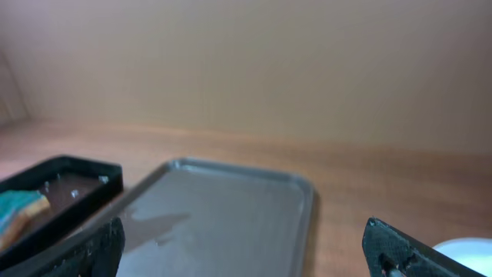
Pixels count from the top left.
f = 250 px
L/R of the large dark brown rectangular tray at (x=92, y=201) w.r.t. gripper ... left
the large dark brown rectangular tray at (x=92, y=201) along-axis offset from fingertips ... 24.0 centimetres
